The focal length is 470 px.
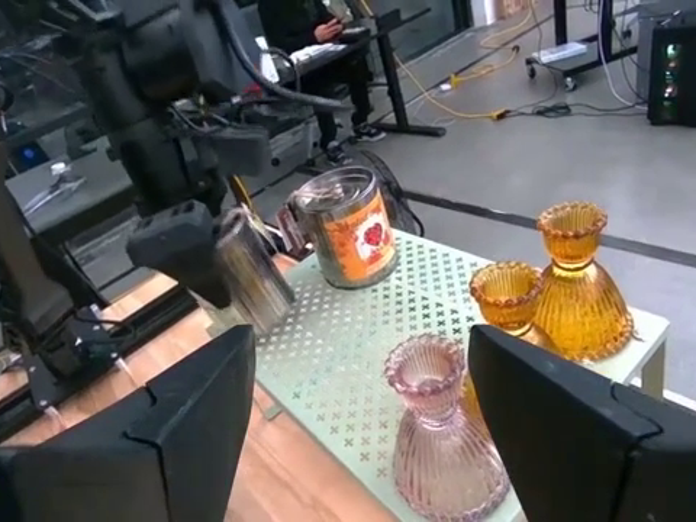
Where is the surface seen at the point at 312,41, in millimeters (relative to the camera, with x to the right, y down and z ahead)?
(-224, -1365, 2899)

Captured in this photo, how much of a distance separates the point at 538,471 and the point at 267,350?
0.347 metres

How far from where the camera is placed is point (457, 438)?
24.3 centimetres

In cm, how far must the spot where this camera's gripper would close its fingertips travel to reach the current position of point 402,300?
30.6

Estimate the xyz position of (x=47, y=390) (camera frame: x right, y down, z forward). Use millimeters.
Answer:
(-426, 184, 641)

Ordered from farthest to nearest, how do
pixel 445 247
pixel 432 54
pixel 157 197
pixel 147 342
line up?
pixel 432 54 → pixel 147 342 → pixel 445 247 → pixel 157 197

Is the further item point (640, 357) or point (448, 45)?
point (448, 45)

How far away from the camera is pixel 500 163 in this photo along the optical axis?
102.84 inches

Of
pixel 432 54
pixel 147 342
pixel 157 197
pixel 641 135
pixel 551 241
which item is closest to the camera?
pixel 551 241

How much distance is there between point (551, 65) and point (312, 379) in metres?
3.410

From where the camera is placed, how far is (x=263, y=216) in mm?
2895

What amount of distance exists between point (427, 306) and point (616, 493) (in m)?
0.337

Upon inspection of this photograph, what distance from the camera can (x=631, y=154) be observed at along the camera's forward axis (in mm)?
2314

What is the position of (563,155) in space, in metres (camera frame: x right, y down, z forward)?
(1.110, -0.545, 2.474)

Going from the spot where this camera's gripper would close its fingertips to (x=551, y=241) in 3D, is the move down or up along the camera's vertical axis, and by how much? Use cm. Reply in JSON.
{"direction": "up", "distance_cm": 3.0}

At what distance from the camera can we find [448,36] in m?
4.864

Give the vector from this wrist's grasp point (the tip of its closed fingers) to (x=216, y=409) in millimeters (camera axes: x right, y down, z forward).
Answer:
(-27, 6, -33)

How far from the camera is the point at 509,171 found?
2512 mm

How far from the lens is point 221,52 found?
11.71 inches

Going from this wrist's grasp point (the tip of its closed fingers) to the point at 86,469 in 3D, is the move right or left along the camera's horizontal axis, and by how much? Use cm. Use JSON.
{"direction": "left", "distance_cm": 2.9}

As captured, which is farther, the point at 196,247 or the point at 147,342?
the point at 147,342

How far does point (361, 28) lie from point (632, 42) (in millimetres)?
1747

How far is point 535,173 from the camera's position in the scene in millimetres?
2419

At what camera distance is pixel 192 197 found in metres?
0.358

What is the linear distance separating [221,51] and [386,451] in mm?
276

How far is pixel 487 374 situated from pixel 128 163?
0.314 m

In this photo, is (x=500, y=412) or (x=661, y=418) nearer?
(x=661, y=418)
